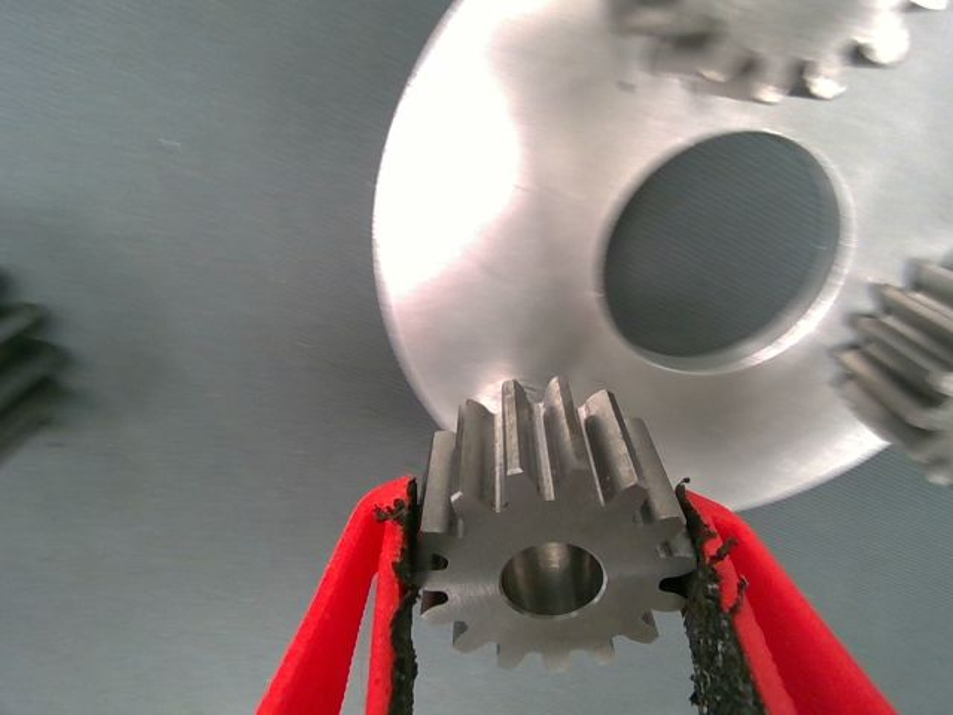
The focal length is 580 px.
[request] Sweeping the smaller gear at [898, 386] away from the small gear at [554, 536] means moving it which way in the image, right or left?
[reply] right
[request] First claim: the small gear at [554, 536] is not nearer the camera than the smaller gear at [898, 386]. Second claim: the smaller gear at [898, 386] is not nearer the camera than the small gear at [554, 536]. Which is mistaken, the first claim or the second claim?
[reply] the first claim
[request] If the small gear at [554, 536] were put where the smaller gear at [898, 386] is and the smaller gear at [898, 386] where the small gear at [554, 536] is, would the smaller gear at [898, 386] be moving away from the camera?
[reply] no
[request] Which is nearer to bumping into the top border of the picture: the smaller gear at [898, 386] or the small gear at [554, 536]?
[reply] the smaller gear
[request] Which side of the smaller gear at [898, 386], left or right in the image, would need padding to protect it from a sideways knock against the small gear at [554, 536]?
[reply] left
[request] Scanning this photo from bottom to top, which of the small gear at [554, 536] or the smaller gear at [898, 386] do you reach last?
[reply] the smaller gear
